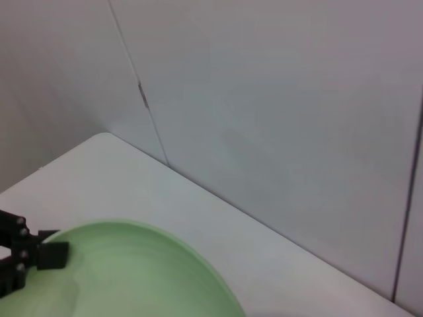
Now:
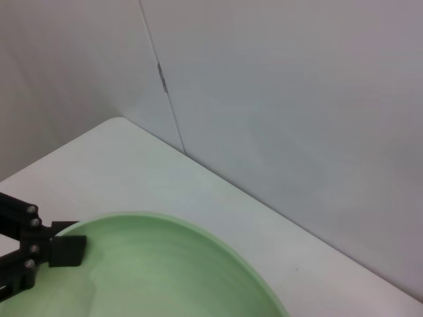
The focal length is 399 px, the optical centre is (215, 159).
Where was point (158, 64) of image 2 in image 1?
[139, 83]
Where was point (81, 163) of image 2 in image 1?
[68, 177]
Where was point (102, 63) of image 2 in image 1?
[86, 82]
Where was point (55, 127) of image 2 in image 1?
[44, 142]
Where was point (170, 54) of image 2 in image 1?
[149, 73]
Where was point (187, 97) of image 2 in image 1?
[166, 112]
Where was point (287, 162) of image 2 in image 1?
[257, 170]
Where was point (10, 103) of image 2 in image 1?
out of view
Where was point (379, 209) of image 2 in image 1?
[338, 211]
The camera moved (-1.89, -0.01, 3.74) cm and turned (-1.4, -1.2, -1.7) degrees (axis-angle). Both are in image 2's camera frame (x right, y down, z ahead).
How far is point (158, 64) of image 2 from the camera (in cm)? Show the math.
In image 1: (139, 83)
Lens distortion: small
With the camera's turn undone = (139, 83) rotated by (1.4, 1.2, 1.7) degrees = (150, 71)
Parallax in x = 150 - 158 = -8 px, too small to triangulate
Depth by eye ≈ 54.8 cm
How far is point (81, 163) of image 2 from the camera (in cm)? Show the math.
In image 1: (68, 177)
Lens distortion: small
With the camera's turn undone = (68, 177) rotated by (1.4, 1.2, 1.7) degrees = (77, 163)
Parallax in x = 77 - 81 = -4 px, too small to triangulate
Depth by eye ≈ 68.4 cm
